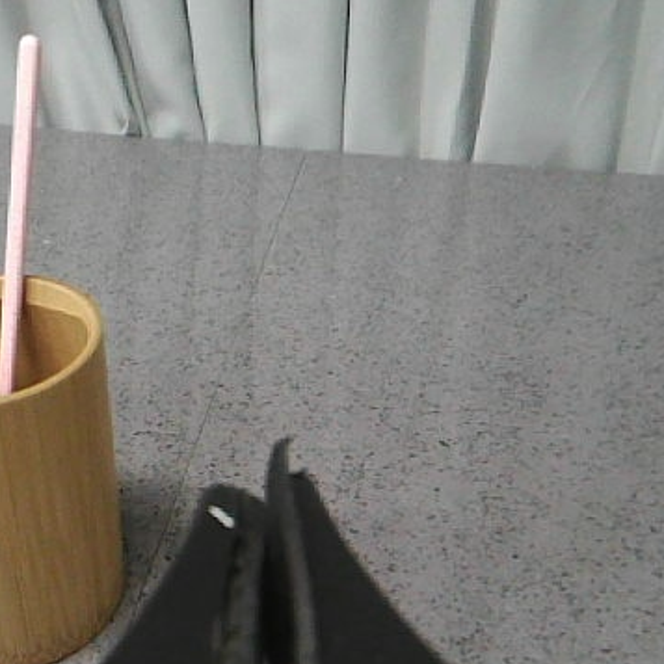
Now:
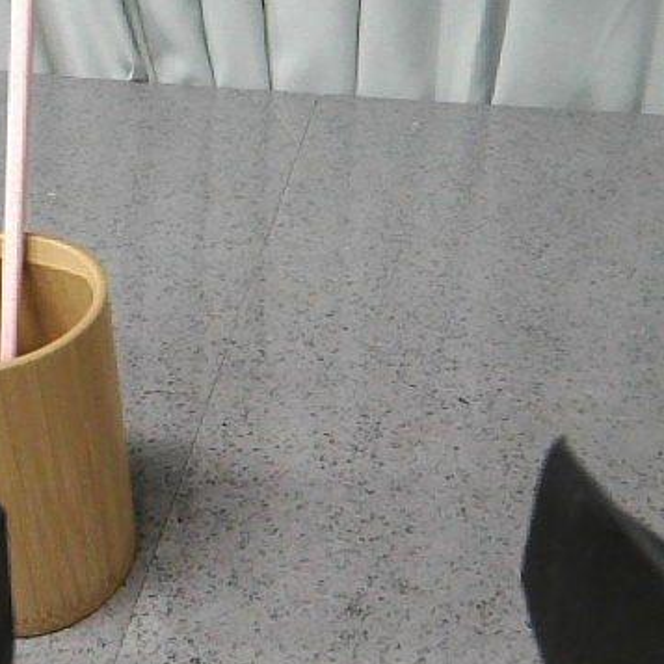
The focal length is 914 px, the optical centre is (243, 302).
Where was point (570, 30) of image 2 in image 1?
[546, 92]
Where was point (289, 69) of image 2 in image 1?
[278, 126]
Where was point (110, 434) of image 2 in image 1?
[101, 470]
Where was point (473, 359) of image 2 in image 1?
[454, 404]
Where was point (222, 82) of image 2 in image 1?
[213, 138]
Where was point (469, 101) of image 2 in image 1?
[451, 158]
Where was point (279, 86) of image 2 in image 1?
[268, 142]
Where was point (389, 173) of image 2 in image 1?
[374, 226]
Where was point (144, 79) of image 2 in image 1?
[137, 133]
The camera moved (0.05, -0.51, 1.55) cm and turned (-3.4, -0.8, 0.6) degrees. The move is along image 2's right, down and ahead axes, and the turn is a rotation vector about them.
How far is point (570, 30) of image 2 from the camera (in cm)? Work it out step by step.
In image 1: (546, 92)
Lens distortion: small
Corrected for the turn = (546, 92) rotated by (3.4, 0.8, -0.6) degrees = (563, 30)
Shift in x = 563 − 570 = -7 px, too small to triangulate
Depth ≈ 69.2 cm
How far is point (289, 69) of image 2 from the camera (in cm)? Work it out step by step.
In image 1: (278, 126)
Lens distortion: small
Corrected for the turn = (278, 126) rotated by (3.4, 0.8, -0.6) degrees = (289, 68)
Shift in y = 68 − 69 = -1 px, too small to triangulate
Depth ≈ 75.2 cm
